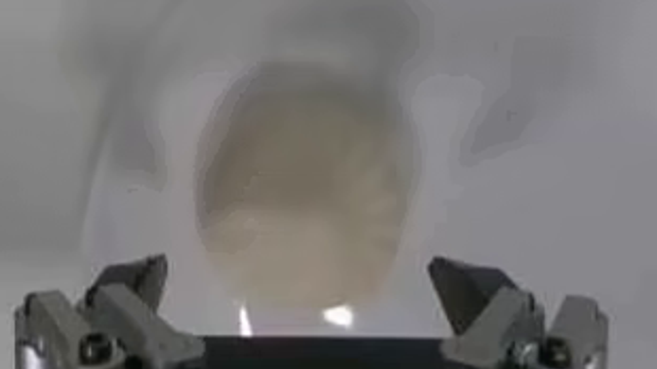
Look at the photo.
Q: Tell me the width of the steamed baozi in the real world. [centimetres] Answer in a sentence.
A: My estimate is 8.2 centimeters.
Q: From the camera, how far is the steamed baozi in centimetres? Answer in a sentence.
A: I'd say 27.9 centimeters.
